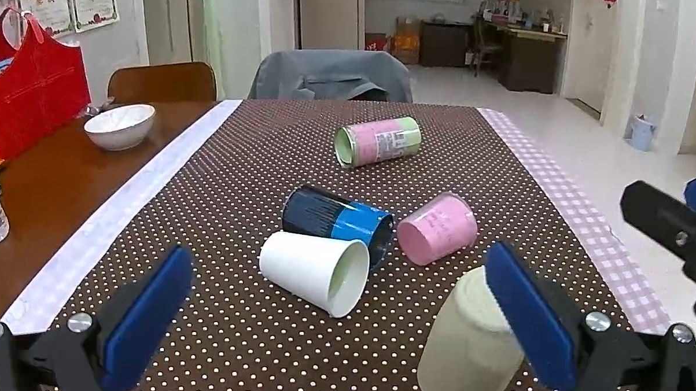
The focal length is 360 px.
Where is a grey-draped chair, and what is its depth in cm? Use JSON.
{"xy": [331, 76], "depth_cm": 114.1}
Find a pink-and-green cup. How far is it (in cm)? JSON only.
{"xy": [378, 139], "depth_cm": 56.3}
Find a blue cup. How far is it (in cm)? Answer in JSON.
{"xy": [337, 223], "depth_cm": 35.4}
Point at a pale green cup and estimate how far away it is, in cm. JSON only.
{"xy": [467, 353], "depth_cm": 18.8}
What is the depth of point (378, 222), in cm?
34.5
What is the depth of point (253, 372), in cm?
24.4
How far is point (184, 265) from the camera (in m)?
0.10
